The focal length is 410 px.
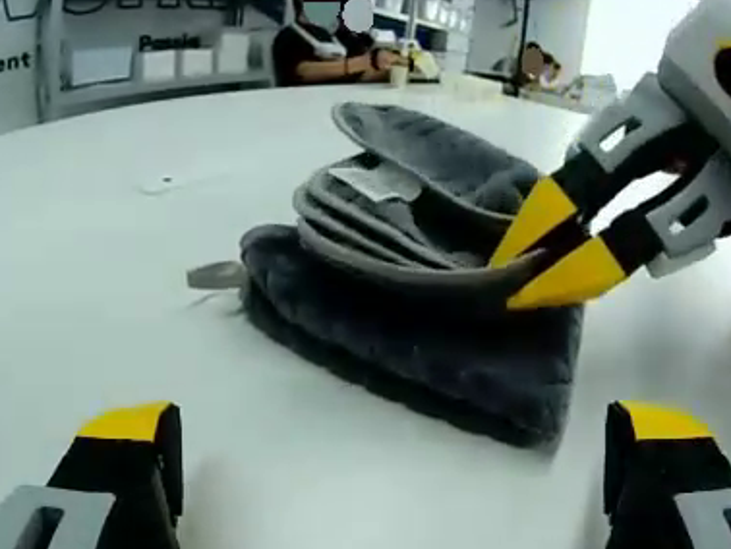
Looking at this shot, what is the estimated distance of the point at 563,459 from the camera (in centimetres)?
14.5

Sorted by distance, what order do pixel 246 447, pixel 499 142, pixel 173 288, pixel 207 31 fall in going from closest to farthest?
pixel 246 447
pixel 173 288
pixel 499 142
pixel 207 31

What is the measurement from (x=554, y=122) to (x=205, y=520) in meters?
1.304

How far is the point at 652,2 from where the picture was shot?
141.46 inches

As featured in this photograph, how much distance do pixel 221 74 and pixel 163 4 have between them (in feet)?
2.290

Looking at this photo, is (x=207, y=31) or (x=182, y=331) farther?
(x=207, y=31)

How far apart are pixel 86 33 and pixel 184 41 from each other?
0.737 metres

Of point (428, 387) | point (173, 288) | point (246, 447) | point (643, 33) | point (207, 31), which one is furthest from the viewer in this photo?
point (643, 33)

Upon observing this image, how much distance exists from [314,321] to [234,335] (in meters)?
0.047

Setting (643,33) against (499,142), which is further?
(643,33)

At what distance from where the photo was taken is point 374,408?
0.169 metres

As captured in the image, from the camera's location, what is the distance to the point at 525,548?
0.111m

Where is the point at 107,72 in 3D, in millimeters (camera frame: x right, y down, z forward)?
(-1442, -1048, 1722)

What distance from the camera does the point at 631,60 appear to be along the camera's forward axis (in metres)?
4.145

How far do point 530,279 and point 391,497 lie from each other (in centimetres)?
10.3

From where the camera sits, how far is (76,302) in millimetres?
201

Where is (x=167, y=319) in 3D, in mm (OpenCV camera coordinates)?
(-107, 26, 203)

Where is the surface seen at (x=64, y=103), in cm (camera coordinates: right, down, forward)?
(-146.0, -75.8, 144.6)

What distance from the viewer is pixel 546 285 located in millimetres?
149

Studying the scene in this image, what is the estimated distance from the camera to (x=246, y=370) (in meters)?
0.181

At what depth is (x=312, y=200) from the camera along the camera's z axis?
19.4cm

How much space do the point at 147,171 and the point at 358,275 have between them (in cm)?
34.7

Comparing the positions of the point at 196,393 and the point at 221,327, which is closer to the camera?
the point at 196,393
